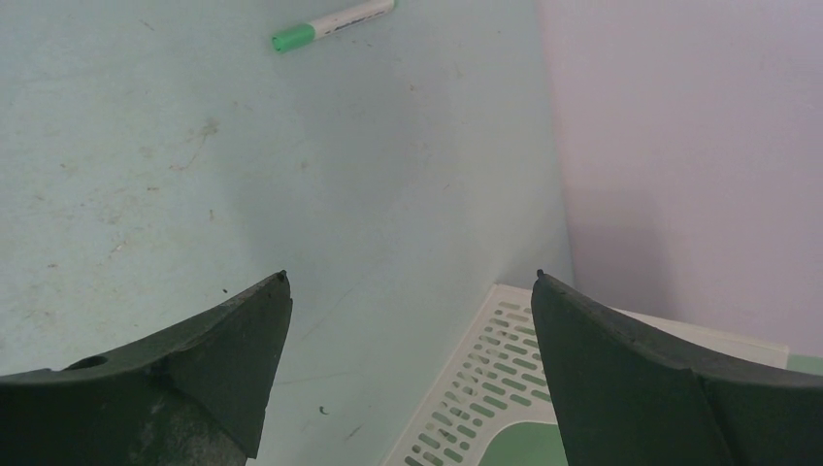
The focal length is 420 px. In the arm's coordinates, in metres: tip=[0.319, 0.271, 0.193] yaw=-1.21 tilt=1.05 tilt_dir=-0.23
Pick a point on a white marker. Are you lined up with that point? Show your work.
White marker: pixel (310, 31)
Spot straight below the gripper: (222, 241)
Error right in the image ≈ 0.064 m
Error up in the image ≈ 0.150 m
Image right, in the arm's axes = (cos(yaw), sin(yaw)) = (cos(-1.21), sin(-1.21)) = (0.353, -0.936)
Image up, in the arm's axes = (-sin(yaw), cos(yaw)) = (0.936, 0.353)
Move = error right × image right + error up × image up = 0.064 × (0.353, -0.936) + 0.150 × (0.936, 0.353) = (0.163, -0.007) m
New position = tip + move = (0.319, 0.271) + (0.163, -0.007) = (0.482, 0.264) m
Length of the move = √(0.163² + (-0.007)²) = 0.163 m
Lined up (within 0.02 m)? 0.163 ≥ 0.02, so no
